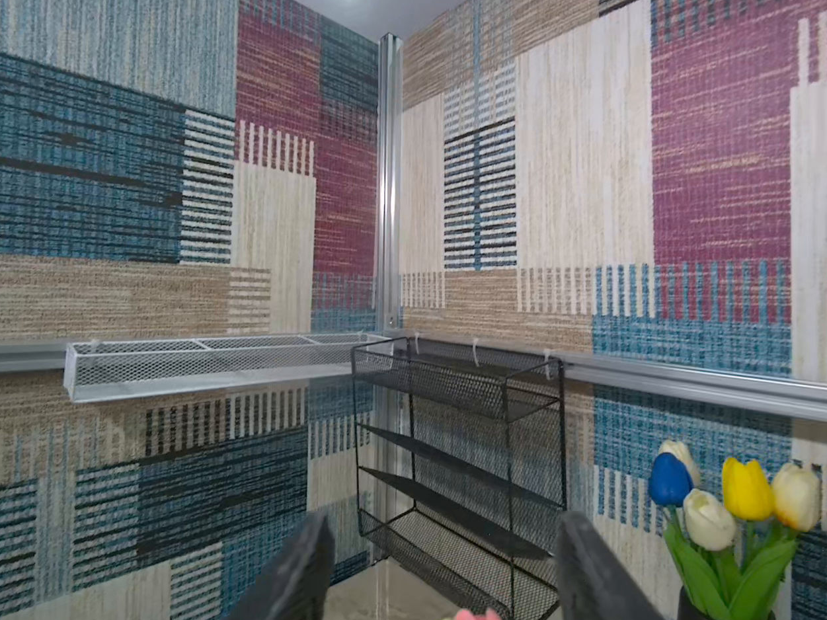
To move the yellow tulip at (749,494) to the centre of the picture, should it be slid right or left?
Answer:
left
If the camera pans steadily, which direction, left or right, keeps the leaf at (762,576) in view the longest?
Answer:
right
A stop to keep the leaf from being shoved away by the gripper should go on which side of the leaf, right or left, in the camera's view?
Answer:
right
